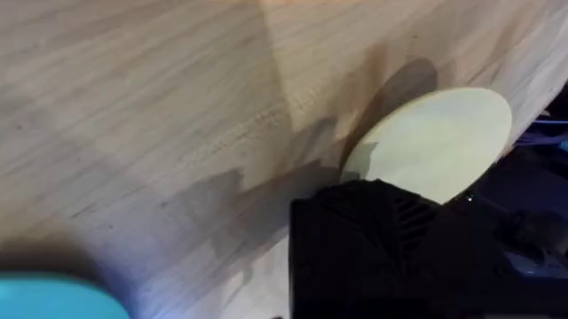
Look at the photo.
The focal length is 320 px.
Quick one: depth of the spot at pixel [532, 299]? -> 10.2cm
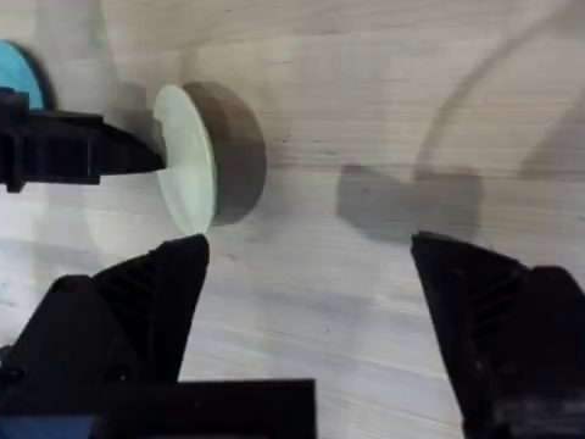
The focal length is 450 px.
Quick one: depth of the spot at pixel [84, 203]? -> 44.4cm
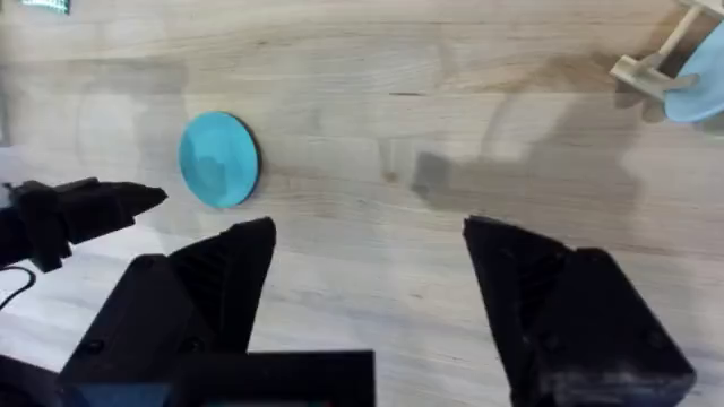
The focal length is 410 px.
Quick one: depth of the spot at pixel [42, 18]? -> 57.1cm
